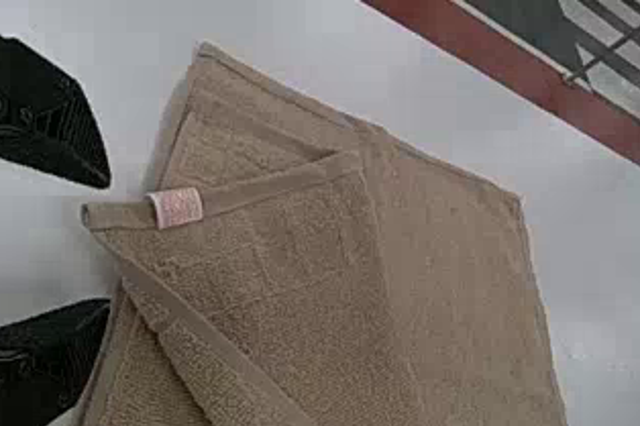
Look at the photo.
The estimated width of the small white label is 2.7 cm.
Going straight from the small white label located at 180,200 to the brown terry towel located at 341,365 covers 13.6 cm.
